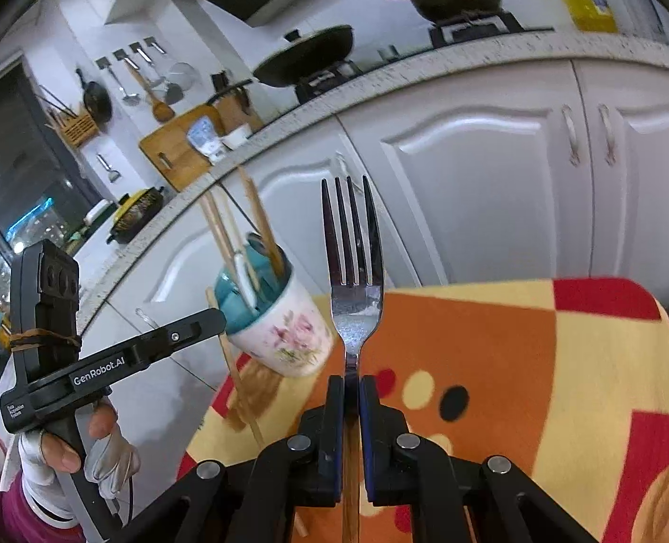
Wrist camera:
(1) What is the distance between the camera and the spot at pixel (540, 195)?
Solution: 431 mm.
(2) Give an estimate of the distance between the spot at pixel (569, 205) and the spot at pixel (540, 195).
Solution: 64 mm.
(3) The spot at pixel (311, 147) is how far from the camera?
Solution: 601 mm.
